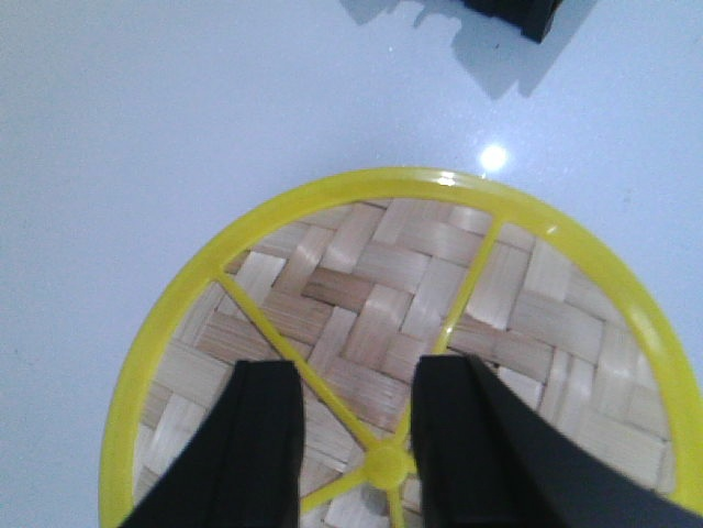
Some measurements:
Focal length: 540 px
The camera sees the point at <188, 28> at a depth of 17.2 in.
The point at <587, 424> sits 7.1 in from the camera.
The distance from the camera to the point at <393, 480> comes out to 6.6 in.
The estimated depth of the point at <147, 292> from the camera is 14.8 in.
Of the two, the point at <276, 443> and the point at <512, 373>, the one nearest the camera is the point at <276, 443>.
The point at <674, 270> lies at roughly 13.0 in from the camera.
